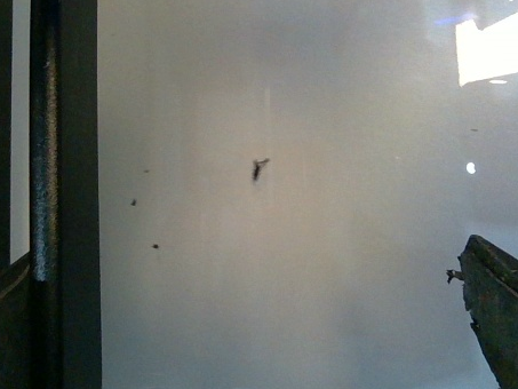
the handle at pixel <46, 144> target offset from the fingertips (centimeters; positive means left and down and forward): +4, -3, -1
